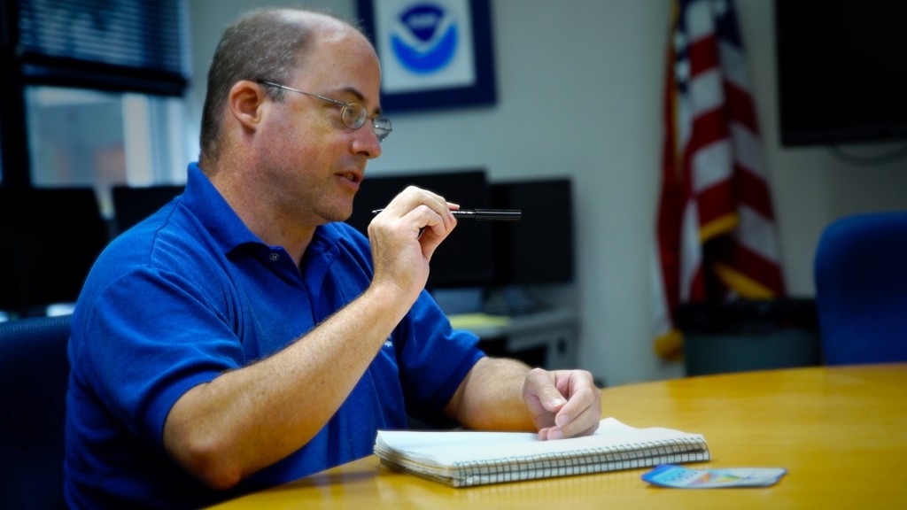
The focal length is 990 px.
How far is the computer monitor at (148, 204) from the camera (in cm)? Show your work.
Opposite edges: (111, 190), (184, 189)
True size: about 26.5 cm
Apparent size = sqrt((184 - 111)^2 + (190 - 189)^2) = 73 px
Distance = focal length * true size / apparent size = 990 * 26.5 / 73 = 359.4 cm
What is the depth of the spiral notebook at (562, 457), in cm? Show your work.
Opposite edges: (380, 461), (705, 440)
True size: about 36.7 cm
Apparent size = sqrt((705 - 380)^2 + (461 - 440)^2) = 326 px
Distance = focal length * true size / apparent size = 990 * 36.7 / 326 = 111.5 cm
